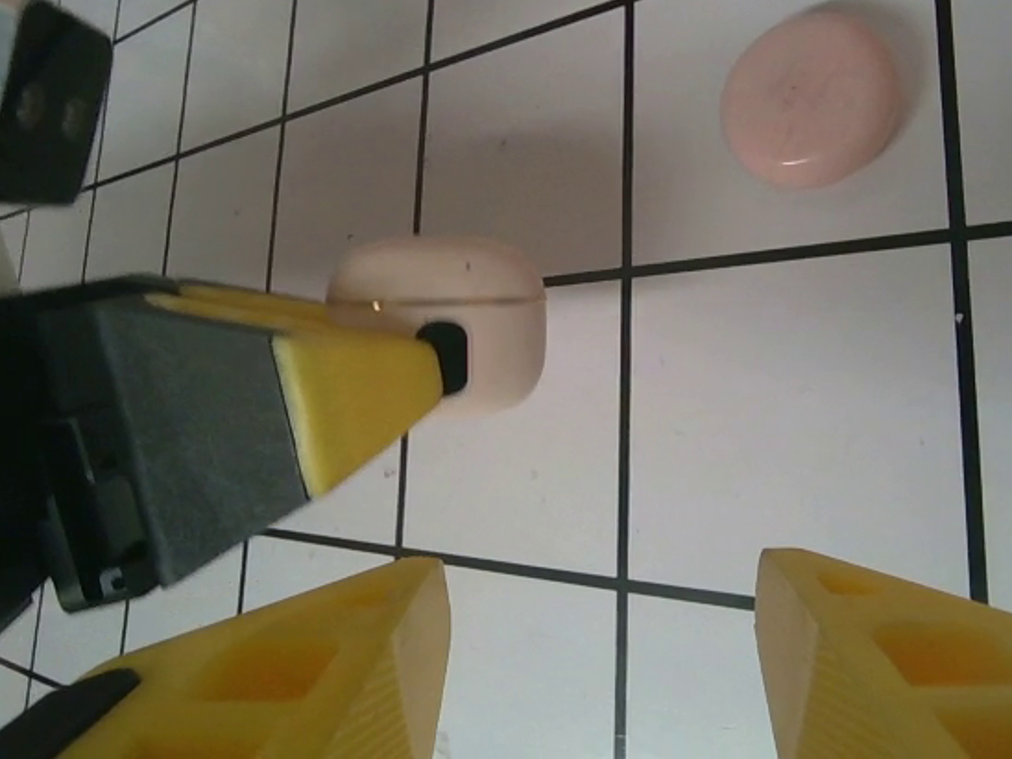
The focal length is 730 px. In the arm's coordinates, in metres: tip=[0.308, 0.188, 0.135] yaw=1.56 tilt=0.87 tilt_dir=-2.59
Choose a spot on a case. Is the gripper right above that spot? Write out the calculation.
Case: pixel (815, 95)
Spot straight below the gripper: (850, 540)
Offset right in the picture ≈ 0.010 m (as if seen from straight overhead; perspective puts the point's pixel left of the landing spot)
Offset up in the picture ≈ 0.116 m
Picture right, in the arm's axes = (cos(yaw), sin(yaw)) = (cos(1.56), sin(1.56)) = (0.011, 1.000)
Picture up, in the arm's axes = (-sin(yaw), cos(yaw)) = (-1.000, 0.011)
Move = offset right × picture right + offset up × picture up = 0.010 × (0.011, 1.000) + 0.116 × (-1.000, 0.011) = (-0.116, 0.011) m
New position = tip + move = (0.308, 0.188) + (-0.116, 0.011) = (0.192, 0.199) m
Length of the move = √((-0.116)² + 0.011²) = 0.117 m
Lined up (within 0.02 m)? 0.117 ≥ 0.02, so no
